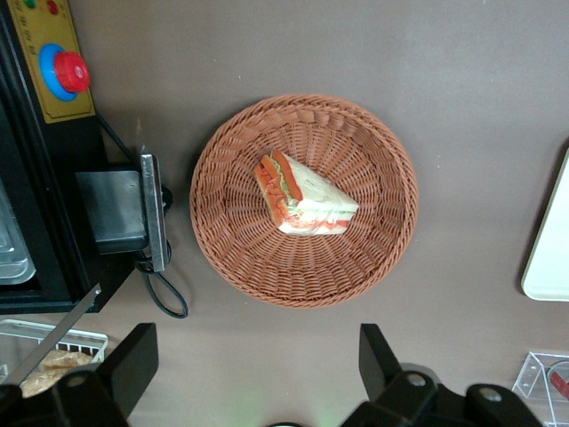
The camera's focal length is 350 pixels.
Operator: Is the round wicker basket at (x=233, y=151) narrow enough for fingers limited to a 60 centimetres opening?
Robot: Yes
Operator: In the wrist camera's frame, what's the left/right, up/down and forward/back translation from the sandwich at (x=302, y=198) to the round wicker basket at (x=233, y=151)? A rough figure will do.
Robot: Left by 9 centimetres, up by 7 centimetres, forward by 9 centimetres
